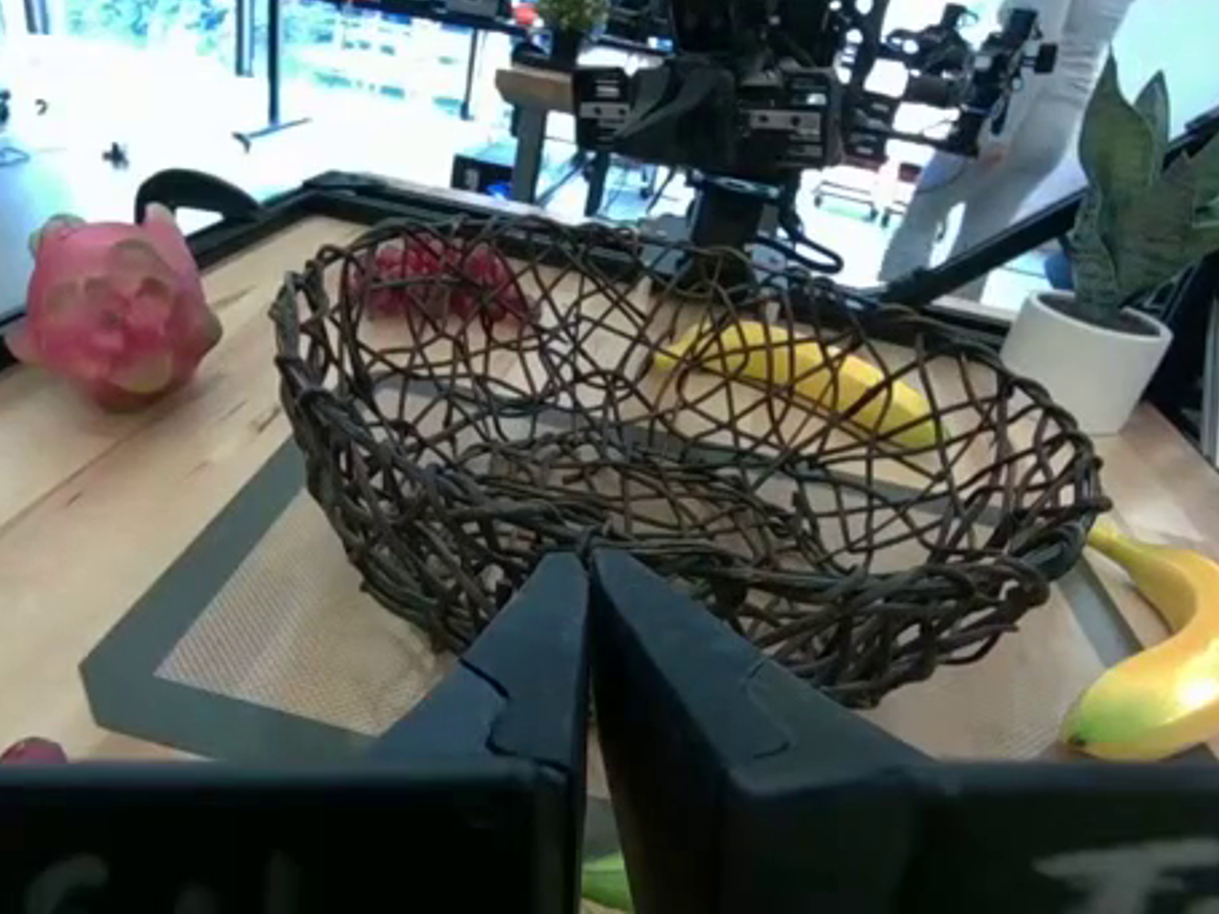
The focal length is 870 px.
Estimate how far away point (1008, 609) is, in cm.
25.7
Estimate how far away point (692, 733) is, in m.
0.065
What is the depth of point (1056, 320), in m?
0.599
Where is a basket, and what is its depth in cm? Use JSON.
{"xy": [534, 416], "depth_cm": 49.5}
